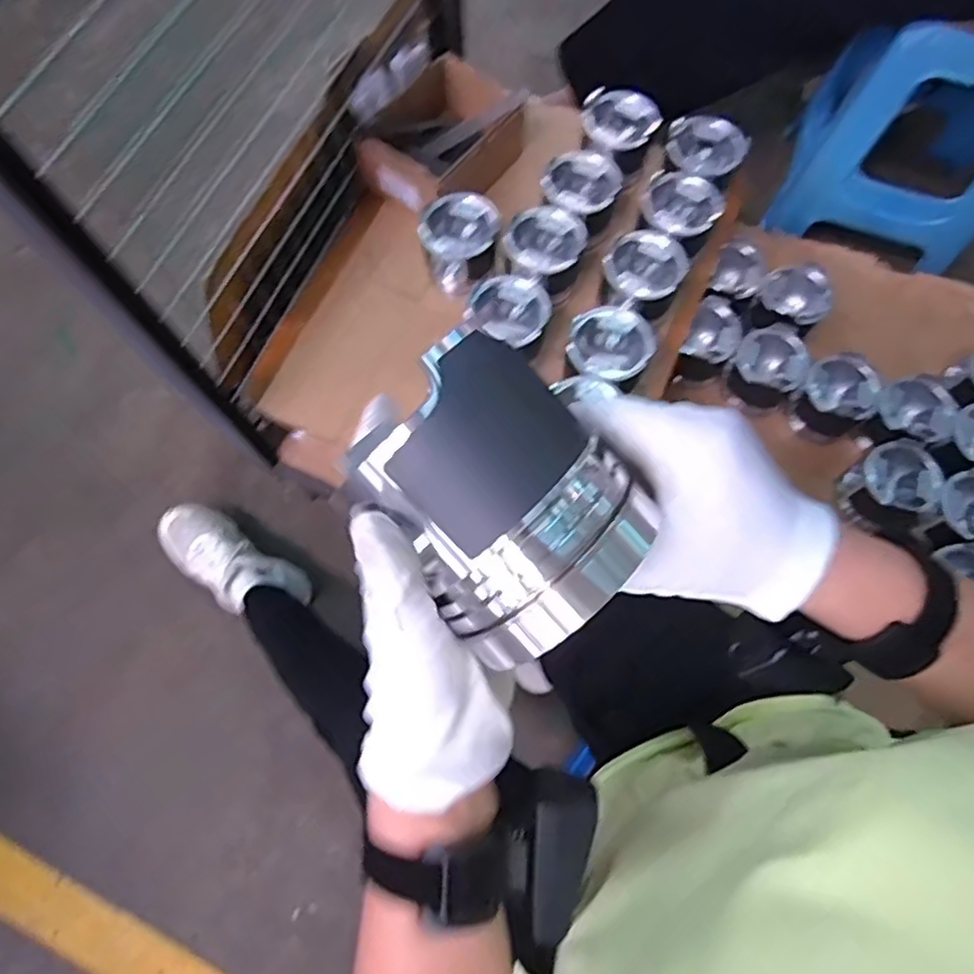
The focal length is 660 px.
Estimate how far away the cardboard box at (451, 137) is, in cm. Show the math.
Opposite edges: (495, 81), (386, 197)
True size ≈ 22.3 cm
Apparent size = √((495 - 386)² + (197 - 81)²) = 159 px
Distance = focal length × true size / apparent size = 660 × 22.3 / 159 = 92.6 cm
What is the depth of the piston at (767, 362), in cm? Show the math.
Opposite edges: (726, 368), (809, 368)
True size ≈ 11.8 cm
Apparent size = 809 - 726 = 83 px
Distance = focal length × true size / apparent size = 660 × 11.8 / 83 = 93.8 cm
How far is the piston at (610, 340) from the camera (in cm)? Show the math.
Opposite edges: (565, 347), (656, 347)
True size ≈ 11.1 cm
Apparent size = 656 - 565 = 91 px
Distance = focal length × true size / apparent size = 660 × 11.1 / 91 = 80.5 cm
